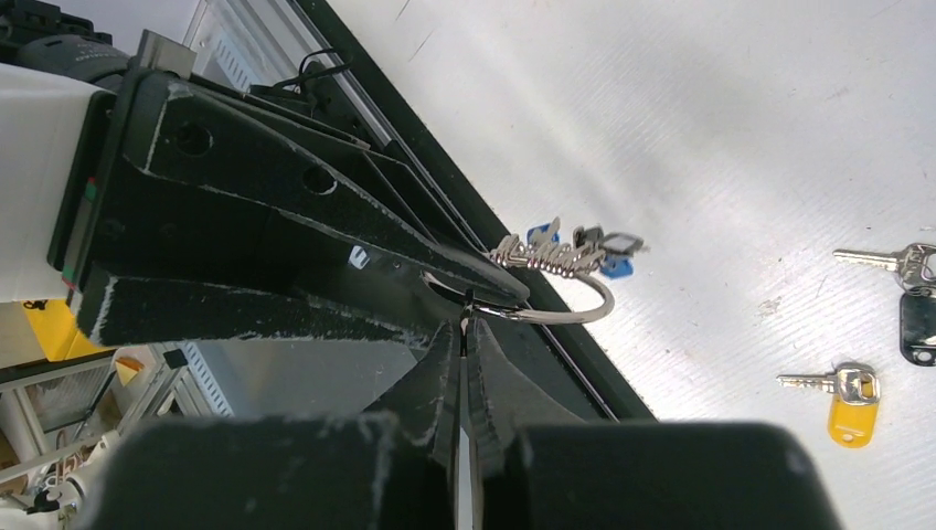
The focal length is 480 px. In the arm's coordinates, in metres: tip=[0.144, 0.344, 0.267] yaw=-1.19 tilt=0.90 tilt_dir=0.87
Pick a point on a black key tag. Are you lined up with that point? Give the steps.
Black key tag: at (911, 314)
Spot straight below the gripper: (636, 259)
Gap right in the picture ≈ 0.160 m
Gap up in the picture ≈ -0.025 m
Picture right, in the arm's axes = (cos(yaw), sin(yaw)) = (cos(-1.19), sin(-1.19)) = (0.372, -0.928)
Picture up, in the arm's axes = (-sin(yaw), cos(yaw)) = (0.928, 0.372)
Move = gap right × picture right + gap up × picture up = 0.160 × (0.372, -0.928) + (-0.025) × (0.928, 0.372) = (0.036, -0.158) m
Goal = tip + move = (0.144, 0.344) + (0.036, -0.158) = (0.180, 0.186) m
Distance to move = √(0.036² + (-0.158)²) = 0.162 m
Lined up (within 0.02 m)? 0.162 ≥ 0.02, so no
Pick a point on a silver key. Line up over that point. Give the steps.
Silver key: at (843, 383)
Spot straight below the gripper: (636, 259)
Gap right in the picture ≈ 0.132 m
Gap up in the picture ≈ -0.073 m
Picture right, in the arm's axes = (cos(yaw), sin(yaw)) = (cos(-1.19), sin(-1.19)) = (0.372, -0.928)
Picture up, in the arm's axes = (-sin(yaw), cos(yaw)) = (0.928, 0.372)
Move = gap right × picture right + gap up × picture up = 0.132 × (0.372, -0.928) + (-0.073) × (0.928, 0.372) = (-0.019, -0.150) m
Goal = tip + move = (0.144, 0.344) + (-0.019, -0.150) = (0.125, 0.194) m
Distance to move = √((-0.019)² + (-0.150)²) = 0.151 m
Lined up before the move (within 0.02 m)? 0.151 ≥ 0.02, so no
